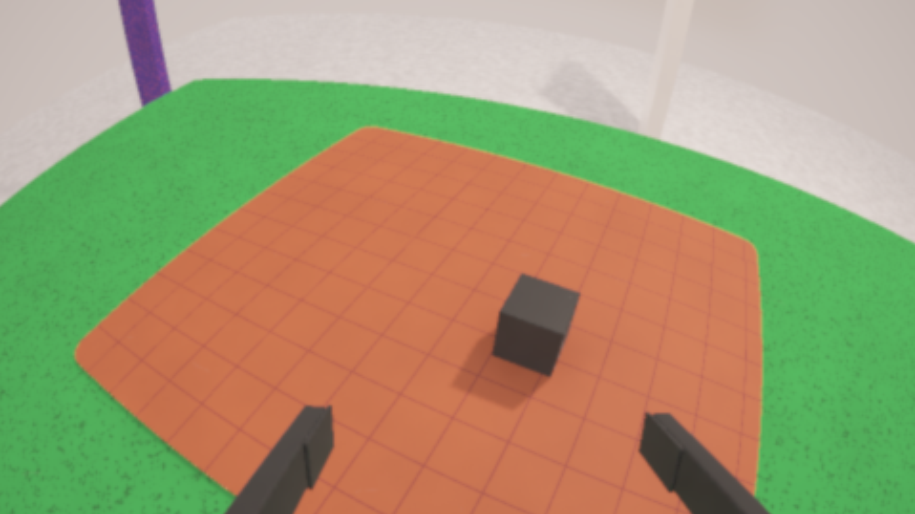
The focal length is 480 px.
Before approaching the cube at (x=535, y=323), the arm must first move 0.9in to the right and 0.4in up.
Before approaching point (x=663, y=192), the arm must first move 6.1in to the right and 3.2in up.
Before approaching point (x=316, y=178), the arm must first move 4.3in to the left and 3.3in up.
The axial distance from the jaws to point (x=316, y=178) is 9.0in.
Ignoring sideways offset, the cube at (x=535, y=323) is ahead of the fingertips along the tool axis by 3.0in.
